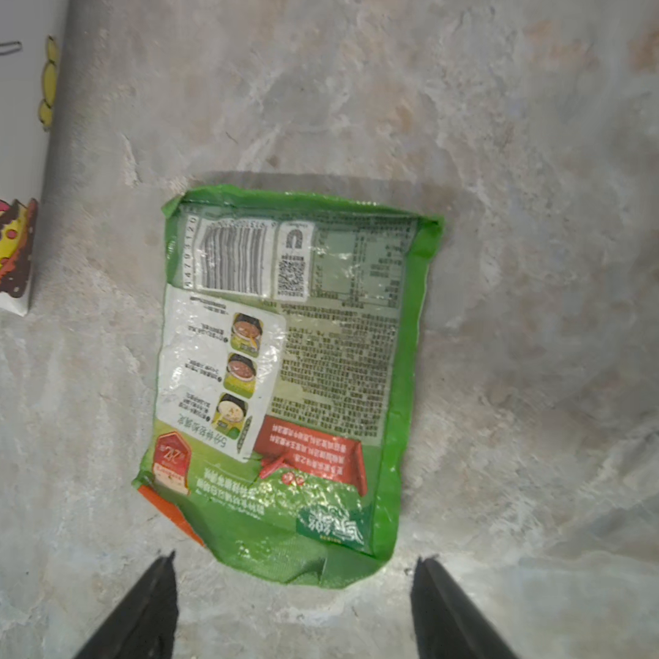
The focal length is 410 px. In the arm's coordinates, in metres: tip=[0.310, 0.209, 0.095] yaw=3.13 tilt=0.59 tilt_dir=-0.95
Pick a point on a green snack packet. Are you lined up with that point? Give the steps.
Green snack packet: at (286, 387)
Where the gripper would land: (355, 487)
Gap right in the picture ≈ -0.029 m
Gap up in the picture ≈ 0.035 m
Picture right, in the arm's axes = (cos(yaw), sin(yaw)) = (cos(3.13), sin(3.13)) = (-1.000, 0.012)
Picture up, in the arm's axes = (-sin(yaw), cos(yaw)) = (-0.012, -1.000)
Move = gap right × picture right + gap up × picture up = -0.029 × (-1.000, 0.012) + 0.035 × (-0.012, -1.000) = (0.029, -0.035) m
Goal = tip + move = (0.310, 0.209) + (0.029, -0.035) = (0.339, 0.174) m
Length of the move = √(0.029² + (-0.035)²) = 0.045 m
Lined up (within 0.02 m)? 0.045 ≥ 0.02, so no
